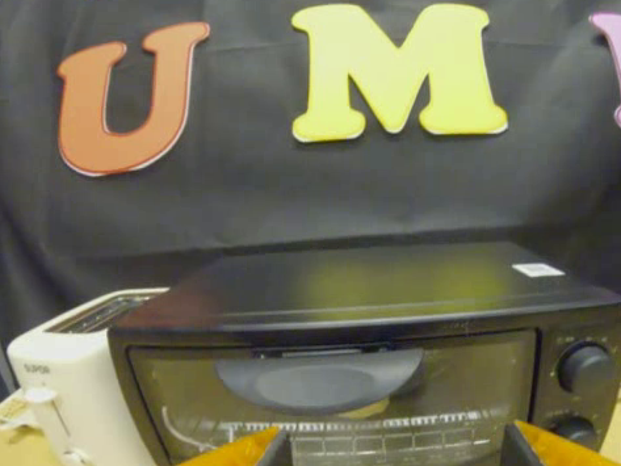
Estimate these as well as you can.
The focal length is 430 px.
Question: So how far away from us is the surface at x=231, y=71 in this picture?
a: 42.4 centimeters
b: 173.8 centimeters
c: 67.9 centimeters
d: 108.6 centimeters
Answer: c: 67.9 centimeters

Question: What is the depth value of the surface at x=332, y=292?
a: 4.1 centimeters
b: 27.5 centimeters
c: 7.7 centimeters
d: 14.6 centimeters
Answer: b: 27.5 centimeters

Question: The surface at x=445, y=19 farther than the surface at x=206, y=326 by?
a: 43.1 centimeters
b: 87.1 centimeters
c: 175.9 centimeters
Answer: a: 43.1 centimeters

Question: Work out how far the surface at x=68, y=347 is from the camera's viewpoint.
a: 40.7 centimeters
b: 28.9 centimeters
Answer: b: 28.9 centimeters

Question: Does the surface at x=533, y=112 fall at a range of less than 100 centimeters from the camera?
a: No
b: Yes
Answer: b: Yes

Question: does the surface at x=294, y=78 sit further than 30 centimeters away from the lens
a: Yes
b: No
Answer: a: Yes

